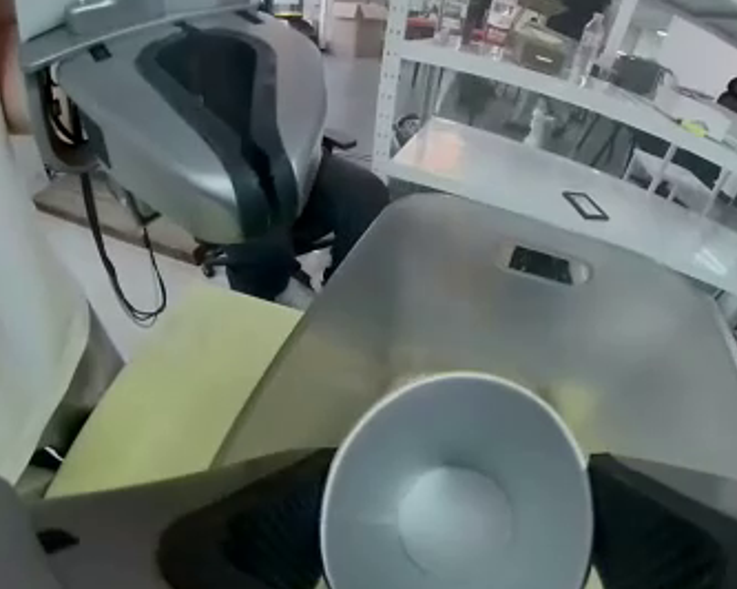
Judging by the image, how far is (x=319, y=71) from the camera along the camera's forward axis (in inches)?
4.88

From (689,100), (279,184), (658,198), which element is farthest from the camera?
(658,198)

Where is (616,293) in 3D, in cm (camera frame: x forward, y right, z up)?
(23.2, 20.9, 0.1)

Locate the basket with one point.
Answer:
(492, 295)

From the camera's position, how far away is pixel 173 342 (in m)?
0.451

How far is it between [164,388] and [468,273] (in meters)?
0.393

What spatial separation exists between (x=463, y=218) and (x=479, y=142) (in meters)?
1.214

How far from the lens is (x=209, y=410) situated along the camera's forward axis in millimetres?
386

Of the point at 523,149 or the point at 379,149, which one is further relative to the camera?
the point at 523,149

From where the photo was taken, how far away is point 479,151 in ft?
3.859

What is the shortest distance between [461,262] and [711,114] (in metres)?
1.140

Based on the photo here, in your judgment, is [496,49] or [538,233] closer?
[538,233]

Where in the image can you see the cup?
(454, 505)

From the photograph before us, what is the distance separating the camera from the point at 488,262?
25.4 cm

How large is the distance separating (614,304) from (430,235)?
174mm

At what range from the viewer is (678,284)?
18.9cm

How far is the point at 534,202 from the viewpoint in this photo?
3.104 feet

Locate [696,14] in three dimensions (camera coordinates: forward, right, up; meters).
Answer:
(0.609, 1.119, 1.084)

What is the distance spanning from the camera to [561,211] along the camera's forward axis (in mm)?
922
